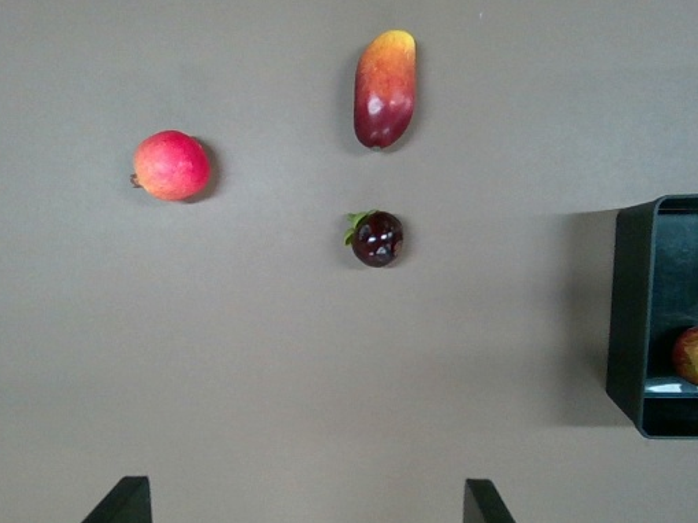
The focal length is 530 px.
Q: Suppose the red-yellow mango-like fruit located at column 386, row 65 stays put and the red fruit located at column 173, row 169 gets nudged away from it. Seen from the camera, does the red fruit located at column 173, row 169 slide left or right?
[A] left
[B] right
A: [A]
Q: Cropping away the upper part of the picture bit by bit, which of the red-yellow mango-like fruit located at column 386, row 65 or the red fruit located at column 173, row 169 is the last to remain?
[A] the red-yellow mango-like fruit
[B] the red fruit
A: [B]
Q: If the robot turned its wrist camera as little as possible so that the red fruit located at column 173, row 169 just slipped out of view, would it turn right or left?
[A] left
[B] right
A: [B]
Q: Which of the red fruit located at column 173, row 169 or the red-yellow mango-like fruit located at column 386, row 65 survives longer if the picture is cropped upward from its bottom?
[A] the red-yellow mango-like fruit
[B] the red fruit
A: [A]
